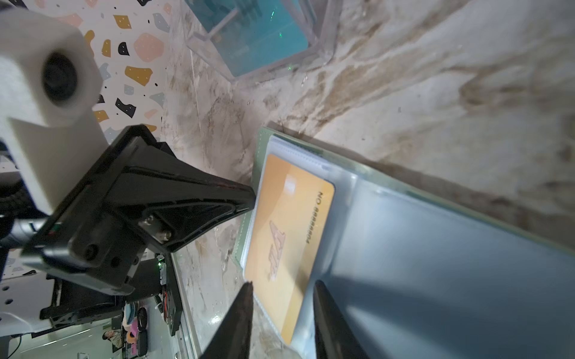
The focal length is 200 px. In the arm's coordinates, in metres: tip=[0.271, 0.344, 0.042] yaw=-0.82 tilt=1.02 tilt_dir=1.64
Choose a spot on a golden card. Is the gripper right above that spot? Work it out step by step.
Golden card: at (289, 229)
Where the gripper would land: (298, 285)
Gap right in the picture ~ -0.005 m
Gap up in the picture ~ 0.025 m
Picture right, in the arm's axes = (cos(yaw), sin(yaw)) = (cos(-0.82), sin(-0.82)) = (0.682, -0.731)
Picture up, in the arm's axes = (-sin(yaw), cos(yaw)) = (0.731, 0.682)
Move = gap right * picture right + gap up * picture up = -0.005 * (0.682, -0.731) + 0.025 * (0.731, 0.682) = (0.015, 0.021) m
Target = tip + move = (0.271, 0.344) + (0.015, 0.021) = (0.286, 0.365) m
Distance to move = sqrt(0.015**2 + 0.021**2) = 0.026 m
Lined up (within 0.02 m)? 0.026 >= 0.02, so no
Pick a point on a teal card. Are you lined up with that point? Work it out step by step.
Teal card: at (264, 40)
Where the gripper would land: (298, 285)
Gap right in the picture ~ -0.012 m
Gap up in the picture ~ 0.125 m
Picture right, in the arm's axes = (cos(yaw), sin(yaw)) = (cos(-0.82), sin(-0.82)) = (0.682, -0.731)
Picture up, in the arm's axes = (-sin(yaw), cos(yaw)) = (0.731, 0.682)
Move = gap right * picture right + gap up * picture up = -0.012 * (0.682, -0.731) + 0.125 * (0.731, 0.682) = (0.083, 0.094) m
Target = tip + move = (0.271, 0.344) + (0.083, 0.094) = (0.354, 0.438) m
Distance to move = sqrt(0.083**2 + 0.094**2) = 0.125 m
Lined up (within 0.02 m)? 0.125 >= 0.02, so no
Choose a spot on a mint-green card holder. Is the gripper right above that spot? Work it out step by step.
Mint-green card holder: at (436, 264)
Where the gripper would land: (298, 285)
Gap right in the picture ~ 0.057 m
Gap up in the picture ~ 0.022 m
Picture right, in the arm's axes = (cos(yaw), sin(yaw)) = (cos(-0.82), sin(-0.82)) = (0.682, -0.731)
Picture up, in the arm's axes = (-sin(yaw), cos(yaw)) = (0.731, 0.682)
Move = gap right * picture right + gap up * picture up = 0.057 * (0.682, -0.731) + 0.022 * (0.731, 0.682) = (0.055, -0.027) m
Target = tip + move = (0.271, 0.344) + (0.055, -0.027) = (0.326, 0.317) m
Distance to move = sqrt(0.055**2 + (-0.027)**2) = 0.061 m
Lined up (within 0.02 m)? 0.061 >= 0.02, so no
